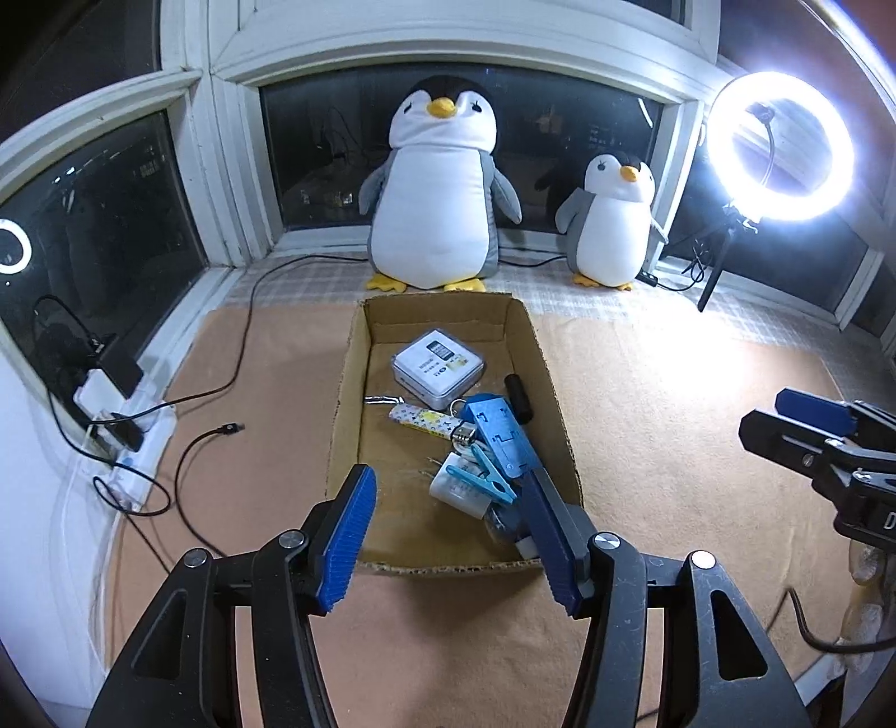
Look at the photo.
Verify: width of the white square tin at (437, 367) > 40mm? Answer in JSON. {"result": true}
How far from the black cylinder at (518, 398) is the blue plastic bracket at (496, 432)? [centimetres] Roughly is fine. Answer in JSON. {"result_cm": 5}
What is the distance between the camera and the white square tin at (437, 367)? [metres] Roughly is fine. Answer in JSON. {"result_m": 0.33}
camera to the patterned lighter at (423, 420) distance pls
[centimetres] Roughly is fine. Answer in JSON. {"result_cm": 30}
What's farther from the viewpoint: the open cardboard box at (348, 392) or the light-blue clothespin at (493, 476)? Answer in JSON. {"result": "open cardboard box"}
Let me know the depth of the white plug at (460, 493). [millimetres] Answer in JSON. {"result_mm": 251}
